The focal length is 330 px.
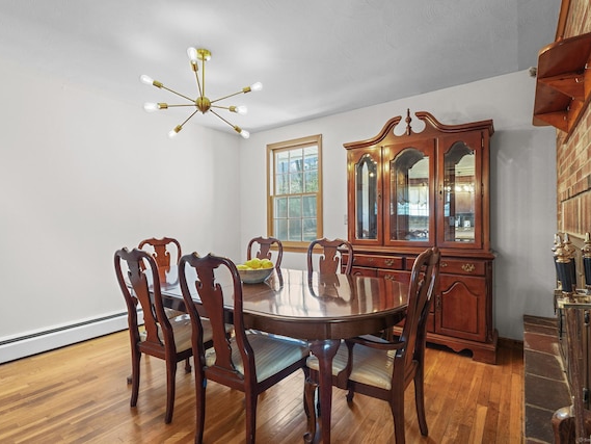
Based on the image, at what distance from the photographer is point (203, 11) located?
211 centimetres

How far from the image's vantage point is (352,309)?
1.61 metres

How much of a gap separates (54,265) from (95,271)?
14.7 inches

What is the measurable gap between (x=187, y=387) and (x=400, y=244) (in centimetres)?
221

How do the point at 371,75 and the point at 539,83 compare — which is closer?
the point at 539,83

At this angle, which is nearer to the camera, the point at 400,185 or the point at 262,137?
the point at 400,185

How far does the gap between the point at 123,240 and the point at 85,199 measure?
0.59 metres

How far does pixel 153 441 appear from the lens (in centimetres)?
182

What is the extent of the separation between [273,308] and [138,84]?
2827 millimetres

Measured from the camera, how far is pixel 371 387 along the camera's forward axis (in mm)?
1604

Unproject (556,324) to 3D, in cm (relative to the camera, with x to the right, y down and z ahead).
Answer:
(211, 83, 260)

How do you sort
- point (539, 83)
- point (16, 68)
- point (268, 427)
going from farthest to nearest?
point (16, 68)
point (268, 427)
point (539, 83)

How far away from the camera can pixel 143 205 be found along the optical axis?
394 centimetres

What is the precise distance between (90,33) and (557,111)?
10.5 ft

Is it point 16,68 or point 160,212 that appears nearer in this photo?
point 16,68

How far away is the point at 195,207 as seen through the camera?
4530 millimetres

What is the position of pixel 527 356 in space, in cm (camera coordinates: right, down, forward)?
(152, 88, 211)

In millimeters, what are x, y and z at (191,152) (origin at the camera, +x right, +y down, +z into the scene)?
(-1408, -945, 4464)

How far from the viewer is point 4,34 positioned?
244 centimetres

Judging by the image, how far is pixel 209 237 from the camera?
4.70m

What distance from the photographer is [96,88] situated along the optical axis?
3.40 metres

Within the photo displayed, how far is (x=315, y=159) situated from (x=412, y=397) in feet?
9.93

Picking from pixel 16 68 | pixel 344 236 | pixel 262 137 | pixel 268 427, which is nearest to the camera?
pixel 268 427
